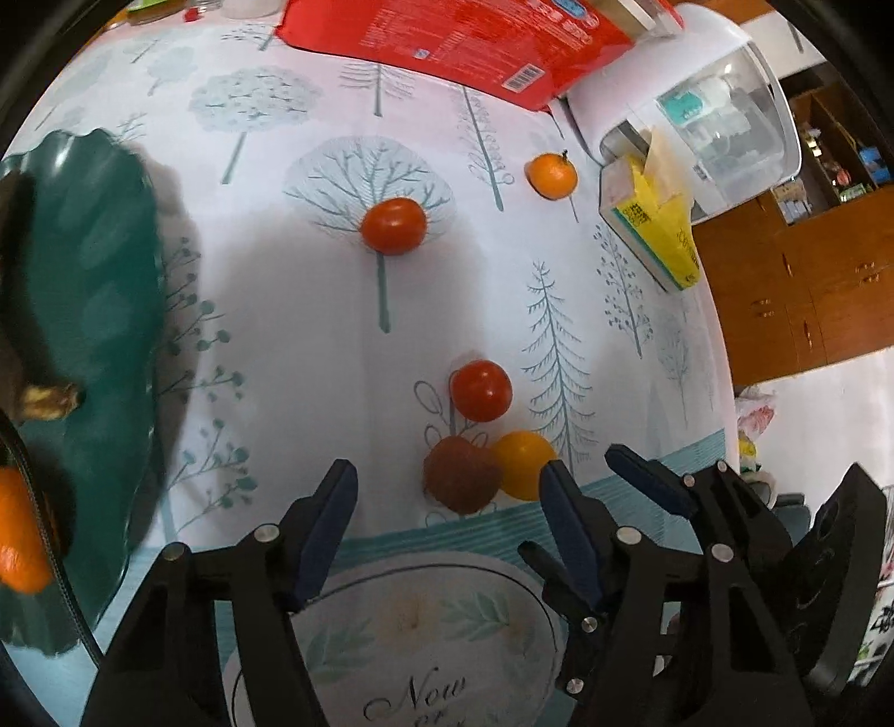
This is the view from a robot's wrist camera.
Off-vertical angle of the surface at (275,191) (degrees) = 90
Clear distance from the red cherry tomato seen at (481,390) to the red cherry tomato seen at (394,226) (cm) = 6
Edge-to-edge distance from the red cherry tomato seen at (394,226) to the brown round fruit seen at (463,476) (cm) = 9
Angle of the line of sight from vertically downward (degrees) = 33
